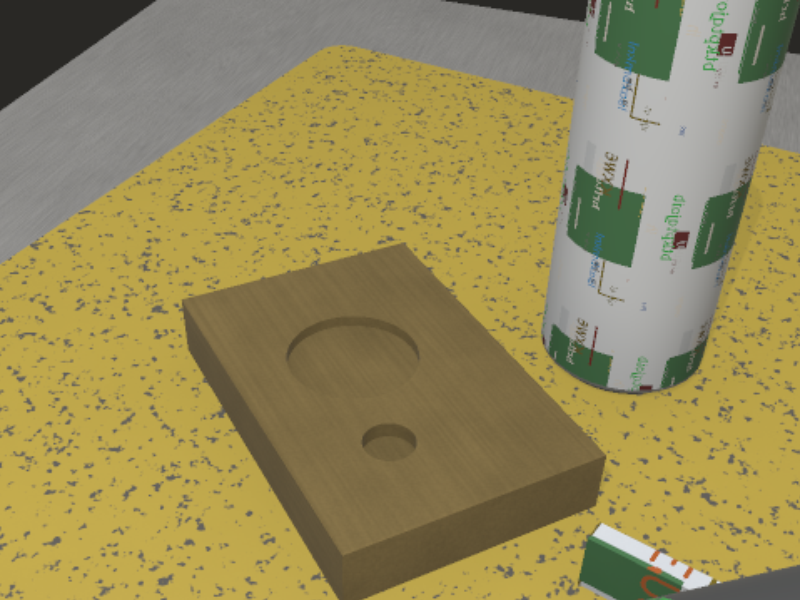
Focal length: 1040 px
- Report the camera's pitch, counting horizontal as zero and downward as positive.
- 35 degrees
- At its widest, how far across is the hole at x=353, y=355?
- 3.9 centimetres
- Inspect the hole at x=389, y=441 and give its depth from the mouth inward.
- 0.5 centimetres
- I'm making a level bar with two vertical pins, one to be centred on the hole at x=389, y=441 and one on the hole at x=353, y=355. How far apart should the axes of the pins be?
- 3.8 centimetres
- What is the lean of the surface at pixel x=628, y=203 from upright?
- 0 degrees
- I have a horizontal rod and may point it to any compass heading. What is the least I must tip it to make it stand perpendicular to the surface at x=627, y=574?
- 0 degrees
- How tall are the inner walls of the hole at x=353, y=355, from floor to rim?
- 0.4 centimetres
